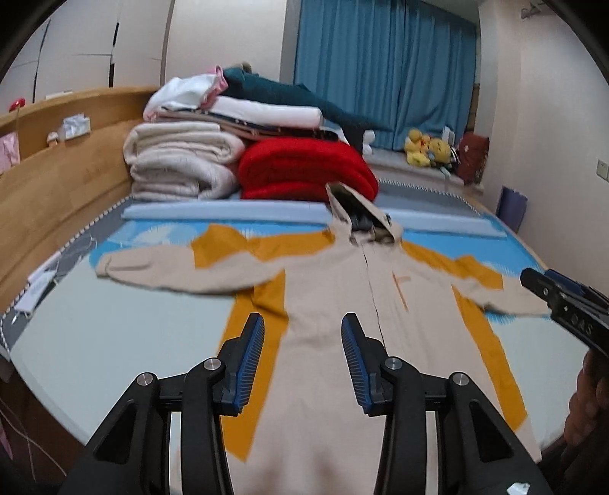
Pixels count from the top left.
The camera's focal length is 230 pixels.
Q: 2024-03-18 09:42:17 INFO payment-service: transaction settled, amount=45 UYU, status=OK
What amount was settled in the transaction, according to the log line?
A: 45 UYU
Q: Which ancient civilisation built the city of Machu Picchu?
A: The Inca
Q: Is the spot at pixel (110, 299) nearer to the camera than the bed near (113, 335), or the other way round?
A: the bed near (113, 335)
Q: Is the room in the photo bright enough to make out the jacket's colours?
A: Yes, the lighting is bright enough to see its colours clearly.
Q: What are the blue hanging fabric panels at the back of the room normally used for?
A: Curtains are normally used to cover a window and block light or give privacy.
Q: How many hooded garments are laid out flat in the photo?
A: One
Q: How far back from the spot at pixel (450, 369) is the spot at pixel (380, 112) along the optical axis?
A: roughly 52.0 in
